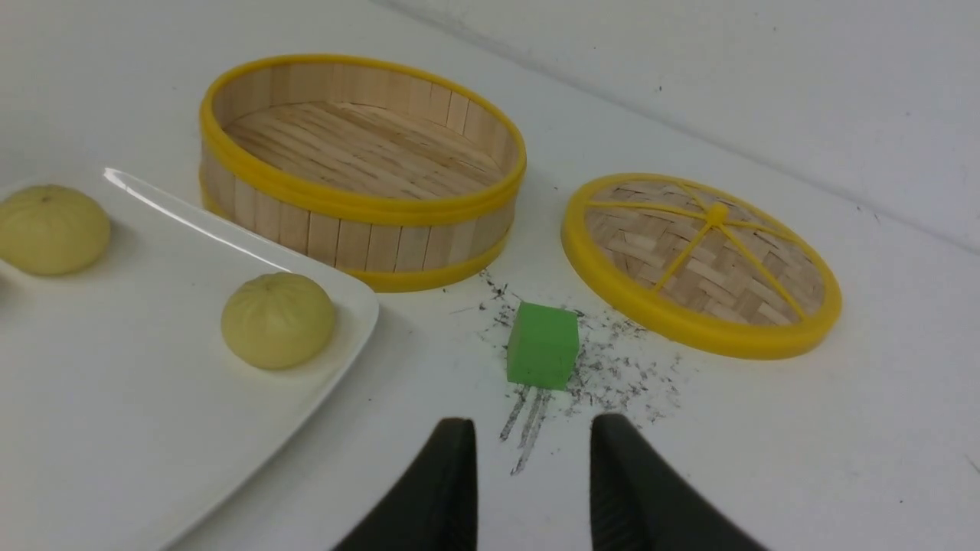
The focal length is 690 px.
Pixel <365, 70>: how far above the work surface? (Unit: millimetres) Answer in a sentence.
Relative to the work surface, the height of pixel <365, 70> is 55 mm.
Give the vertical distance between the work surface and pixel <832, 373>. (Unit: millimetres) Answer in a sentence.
Relative to the work surface, the height of pixel <832, 373> is 0 mm.
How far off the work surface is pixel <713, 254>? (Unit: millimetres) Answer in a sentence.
Relative to the work surface, the height of pixel <713, 254> is 32 mm.
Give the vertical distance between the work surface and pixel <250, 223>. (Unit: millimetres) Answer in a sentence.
Pixel <250, 223> is 21 mm above the work surface.
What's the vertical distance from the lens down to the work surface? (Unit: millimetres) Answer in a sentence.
The lens's height over the work surface is 281 mm.
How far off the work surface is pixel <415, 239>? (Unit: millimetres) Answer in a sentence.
Measured up from the work surface, pixel <415, 239> is at 40 mm.
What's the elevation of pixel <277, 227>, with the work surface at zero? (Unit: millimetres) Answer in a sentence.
Measured up from the work surface, pixel <277, 227> is at 29 mm.
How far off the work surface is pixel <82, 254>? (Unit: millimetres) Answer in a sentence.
Measured up from the work surface, pixel <82, 254> is at 19 mm.
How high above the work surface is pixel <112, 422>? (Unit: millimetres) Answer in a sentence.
Pixel <112, 422> is 0 mm above the work surface.
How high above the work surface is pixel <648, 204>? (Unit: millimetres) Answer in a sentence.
Pixel <648, 204> is 31 mm above the work surface.
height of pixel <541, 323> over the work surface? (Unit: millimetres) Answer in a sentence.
Measured up from the work surface, pixel <541, 323> is at 34 mm.
